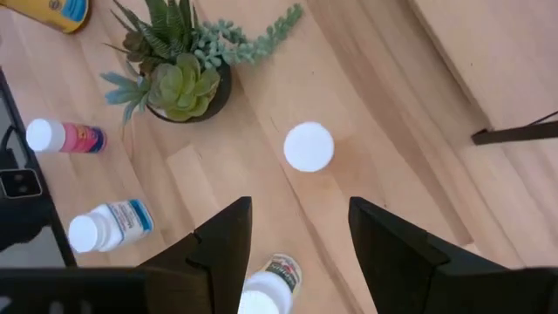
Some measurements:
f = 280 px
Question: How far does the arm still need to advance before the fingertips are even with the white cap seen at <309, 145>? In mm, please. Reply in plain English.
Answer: Counting only the direction the gripper points, the white cap seen at <309, 145> is ahead of the jaw tips by 147 millimetres.

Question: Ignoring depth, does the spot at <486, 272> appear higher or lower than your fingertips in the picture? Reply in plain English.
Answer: The spot at <486, 272> is lower in the picture.

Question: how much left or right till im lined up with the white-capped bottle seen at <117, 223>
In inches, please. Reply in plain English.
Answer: Taken left-right from the claw, the white-capped bottle seen at <117, 223> is located 7.6 inches to the left.

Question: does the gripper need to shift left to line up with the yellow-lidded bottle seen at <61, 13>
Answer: yes

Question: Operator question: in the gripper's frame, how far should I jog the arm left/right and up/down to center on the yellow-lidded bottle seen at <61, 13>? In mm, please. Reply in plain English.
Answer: Aligning the claw with the yellow-lidded bottle seen at <61, 13> in the gripper's frame takes 296 millimetres to the left and 106 millimetres up.

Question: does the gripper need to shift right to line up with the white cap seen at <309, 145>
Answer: yes

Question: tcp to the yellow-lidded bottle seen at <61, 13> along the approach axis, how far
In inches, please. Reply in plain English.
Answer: Along where the gripper points, the separation between its tips and the yellow-lidded bottle seen at <61, 13> is 12.5 inches.

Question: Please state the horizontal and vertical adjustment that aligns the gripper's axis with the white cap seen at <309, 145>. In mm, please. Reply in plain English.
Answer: The in-plane displacement from the gripper axis to the white cap seen at <309, 145> amounts to 17 millimetres to the right and 22 millimetres down.

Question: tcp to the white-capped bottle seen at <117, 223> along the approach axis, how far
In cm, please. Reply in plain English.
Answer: Only counting the approach direction, the white-capped bottle seen at <117, 223> is forward of the fingertip plane by 17.6 centimetres.

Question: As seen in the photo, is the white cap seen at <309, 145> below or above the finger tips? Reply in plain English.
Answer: In the photo, the white cap seen at <309, 145> is above the finger tips.

